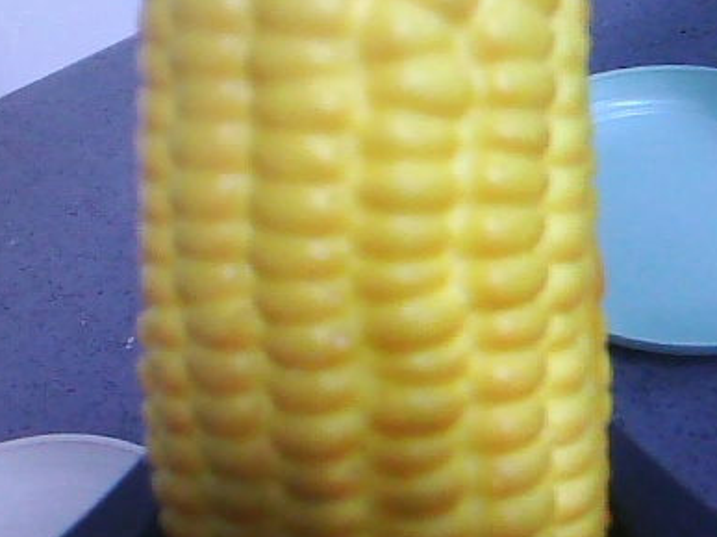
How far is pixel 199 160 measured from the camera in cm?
7.6

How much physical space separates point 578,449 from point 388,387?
21mm

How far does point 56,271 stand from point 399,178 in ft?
1.526

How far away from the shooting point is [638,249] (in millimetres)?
440

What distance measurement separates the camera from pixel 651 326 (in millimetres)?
404

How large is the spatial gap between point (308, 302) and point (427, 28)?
0.078ft

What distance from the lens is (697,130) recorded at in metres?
0.494

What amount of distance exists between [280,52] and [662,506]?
0.055m

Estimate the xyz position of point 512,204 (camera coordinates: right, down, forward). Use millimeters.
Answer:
(13, -5, 76)

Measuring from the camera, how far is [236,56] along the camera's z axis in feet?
0.239

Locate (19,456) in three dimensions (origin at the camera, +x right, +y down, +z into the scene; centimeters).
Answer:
(-14.1, 7.8, 39.0)

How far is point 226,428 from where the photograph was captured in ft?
0.263

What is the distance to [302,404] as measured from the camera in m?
0.077

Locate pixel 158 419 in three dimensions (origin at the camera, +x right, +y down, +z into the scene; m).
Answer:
(-0.019, 0.014, 0.086)

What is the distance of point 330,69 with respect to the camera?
7.1 cm

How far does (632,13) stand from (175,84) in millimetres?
583

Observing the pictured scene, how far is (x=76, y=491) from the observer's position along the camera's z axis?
1.259ft

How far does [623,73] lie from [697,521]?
18.00 inches
